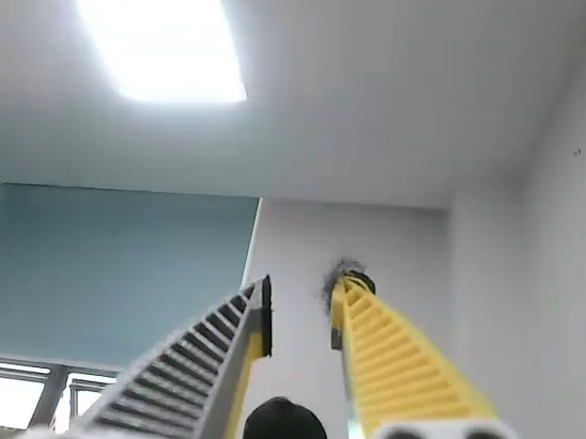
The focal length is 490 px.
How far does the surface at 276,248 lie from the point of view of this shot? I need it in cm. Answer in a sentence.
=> Measured from the camera, the surface at 276,248 is 133.3 centimeters away.
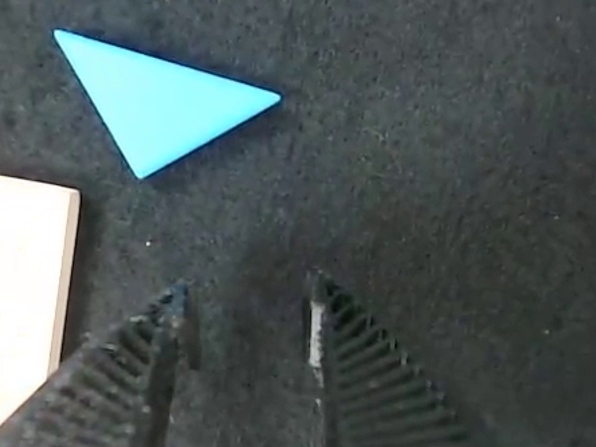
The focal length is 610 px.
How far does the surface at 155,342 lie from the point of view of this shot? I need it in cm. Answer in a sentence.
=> Measured from the camera, the surface at 155,342 is 10.7 centimeters away.
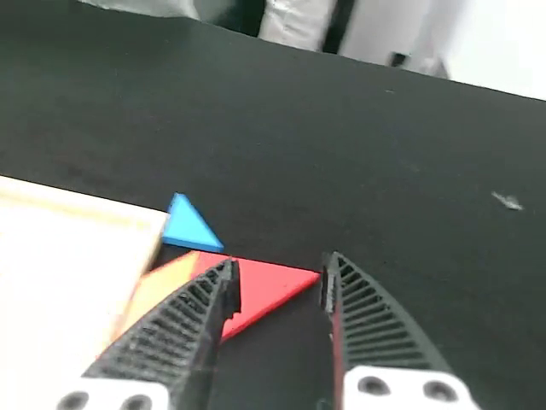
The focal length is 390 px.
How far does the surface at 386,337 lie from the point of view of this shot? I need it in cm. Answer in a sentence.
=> Measured from the camera, the surface at 386,337 is 8.9 centimeters away.
